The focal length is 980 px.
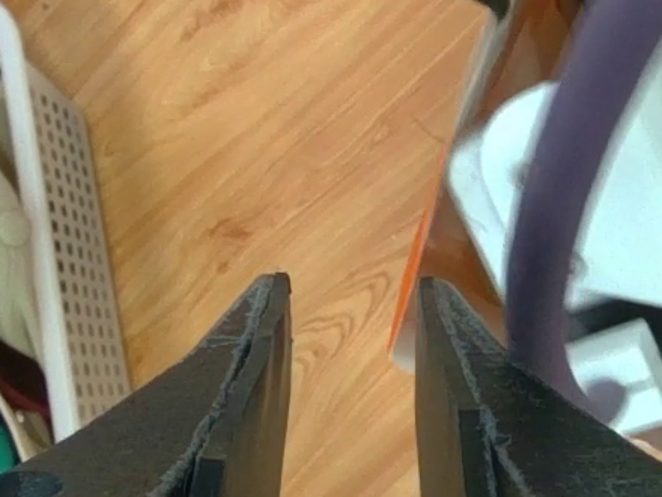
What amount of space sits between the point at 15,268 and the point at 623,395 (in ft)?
1.089

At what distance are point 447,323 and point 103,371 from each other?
434 millimetres

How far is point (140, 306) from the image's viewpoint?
57.2cm

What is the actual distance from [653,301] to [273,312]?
9.5 cm

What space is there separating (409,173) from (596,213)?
32.3 cm

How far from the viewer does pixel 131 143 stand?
581mm

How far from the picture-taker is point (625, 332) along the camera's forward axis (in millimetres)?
191

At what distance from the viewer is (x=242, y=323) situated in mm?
118

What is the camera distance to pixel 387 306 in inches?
20.06

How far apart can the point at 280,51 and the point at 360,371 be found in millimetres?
181

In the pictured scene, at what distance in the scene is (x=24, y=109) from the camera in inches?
18.92

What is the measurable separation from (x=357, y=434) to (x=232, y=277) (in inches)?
4.37

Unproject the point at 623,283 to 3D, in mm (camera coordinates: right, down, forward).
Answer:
(57, 7, 190)

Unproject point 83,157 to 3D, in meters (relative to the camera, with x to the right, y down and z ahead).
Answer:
(-0.143, -0.054, 0.571)

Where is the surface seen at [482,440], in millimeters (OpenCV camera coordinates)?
(13, 16, 85)

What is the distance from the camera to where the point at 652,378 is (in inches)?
7.39

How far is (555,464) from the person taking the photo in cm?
7.8

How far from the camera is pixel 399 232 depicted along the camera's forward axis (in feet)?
1.670
